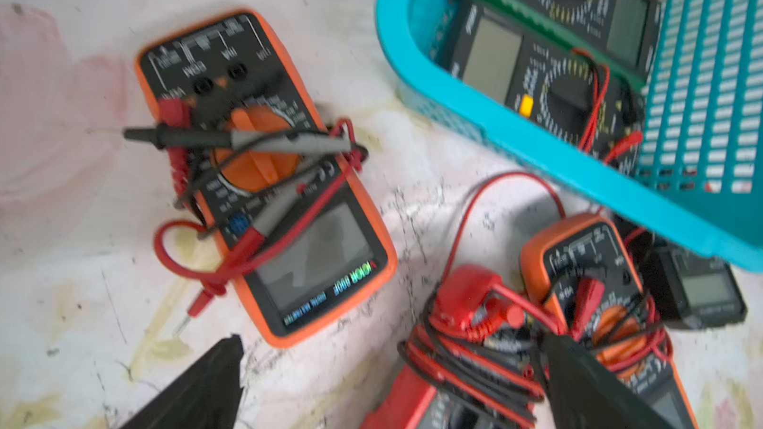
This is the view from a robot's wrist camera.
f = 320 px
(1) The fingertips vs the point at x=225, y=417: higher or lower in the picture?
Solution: higher
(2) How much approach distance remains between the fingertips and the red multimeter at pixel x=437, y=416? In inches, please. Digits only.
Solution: 1.3
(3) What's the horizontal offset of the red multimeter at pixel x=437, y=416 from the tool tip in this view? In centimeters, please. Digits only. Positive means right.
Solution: 2.3
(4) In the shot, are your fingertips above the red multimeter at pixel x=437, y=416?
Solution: yes
